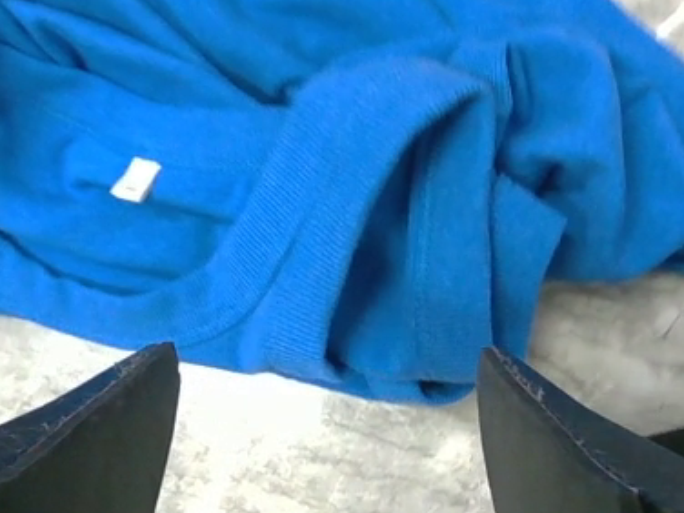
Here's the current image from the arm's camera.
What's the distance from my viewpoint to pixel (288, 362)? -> Around 22.9cm.
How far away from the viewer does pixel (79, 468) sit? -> Around 9.8cm.
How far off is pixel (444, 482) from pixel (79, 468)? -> Around 18.7cm.
